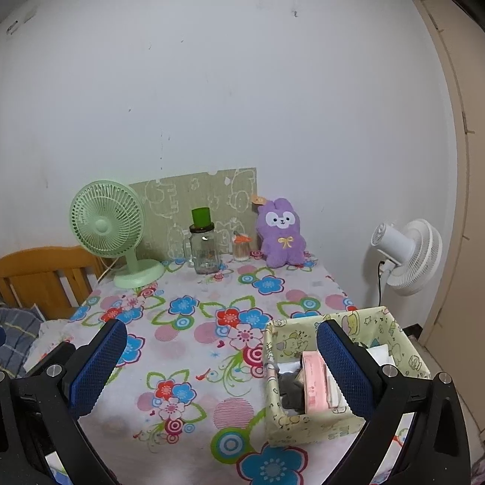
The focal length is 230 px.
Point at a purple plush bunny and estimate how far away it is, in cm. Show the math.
Position in the image: (278, 223)
Opposite edges: (261, 237), (299, 229)
Size in the image = √((299 - 261)² + (237 - 229)²) = 39 px
True size ≈ 11.8 cm
Depth = focal length × true size / size in the image = 230 × 11.8 / 39 = 69.6 cm
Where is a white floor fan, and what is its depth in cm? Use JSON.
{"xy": [412, 250], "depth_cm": 58.2}
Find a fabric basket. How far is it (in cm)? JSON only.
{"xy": [373, 327], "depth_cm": 29.0}
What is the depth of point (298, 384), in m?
0.24
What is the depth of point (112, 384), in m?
0.32
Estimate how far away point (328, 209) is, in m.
0.74
